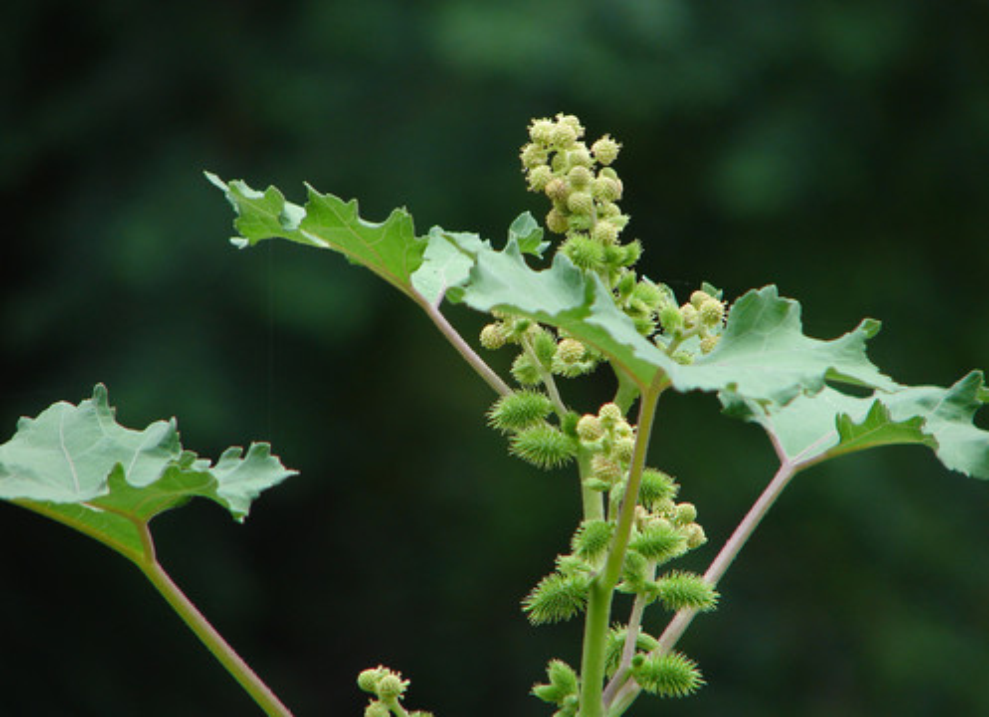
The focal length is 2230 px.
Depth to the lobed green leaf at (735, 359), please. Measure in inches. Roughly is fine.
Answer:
Roughly 22 inches.
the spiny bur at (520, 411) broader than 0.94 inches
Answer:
No.
